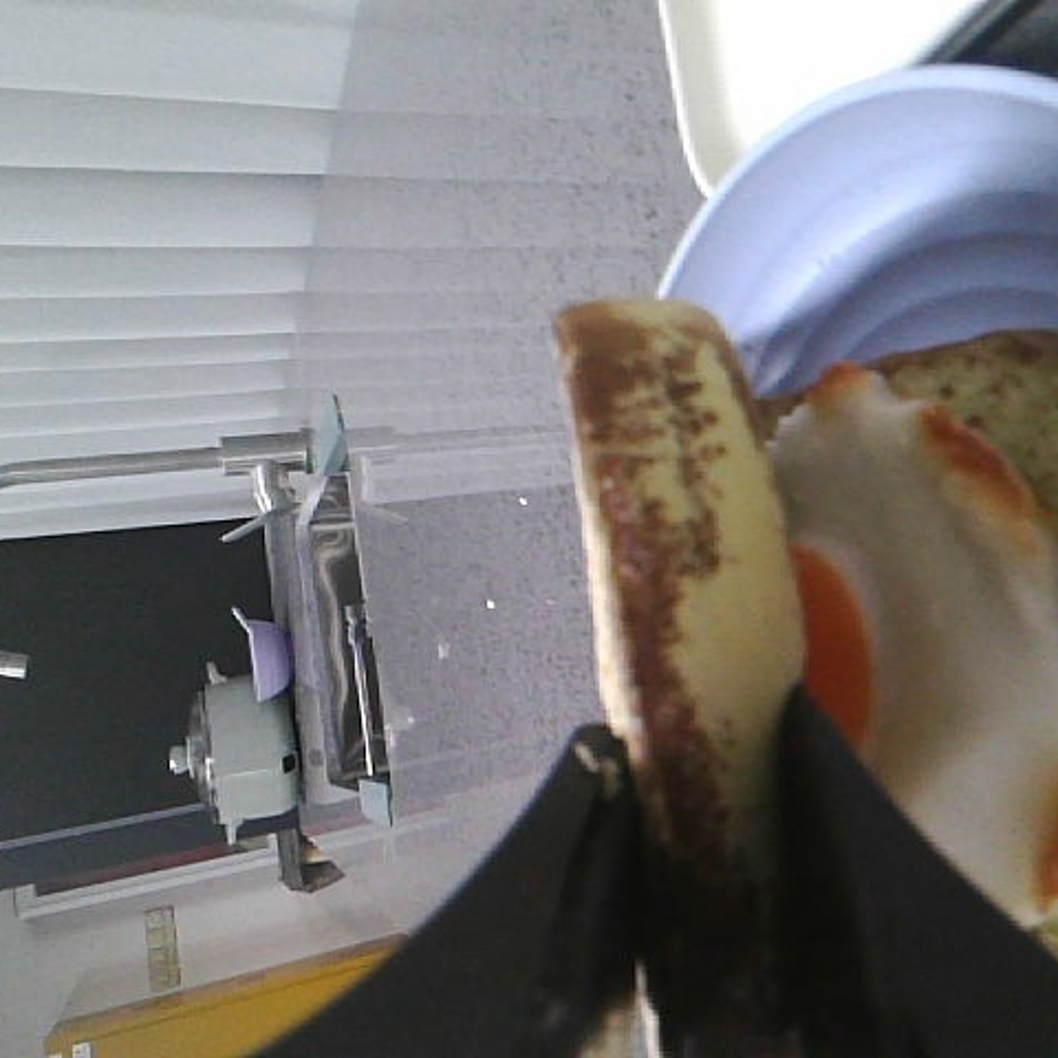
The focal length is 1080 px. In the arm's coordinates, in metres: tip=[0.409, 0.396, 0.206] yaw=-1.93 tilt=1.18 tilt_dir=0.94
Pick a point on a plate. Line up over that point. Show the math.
Plate: pixel (937, 203)
Going straight down, the gripper lands at: (922, 762)
Gap right in the image ≈ -0.053 m
Gap up in the image ≈ 0.074 m
Image right, in the arm's axes = (cos(yaw), sin(yaw)) = (cos(-1.93), sin(-1.93)) = (-0.352, -0.936)
Image up, in the arm's axes = (-sin(yaw), cos(yaw)) = (0.936, -0.352)
Move = gap right · image right + gap up · image up = -0.053 · (-0.352, -0.936) + 0.074 · (0.936, -0.352) = (0.088, 0.024) m
Goal = tip + move = (0.409, 0.396) + (0.088, 0.024) = (0.497, 0.420) m
Distance to move = √(0.088² + 0.024²) = 0.091 m
Lined up before the move (within 0.02 m)? 0.091 ≥ 0.02, so no
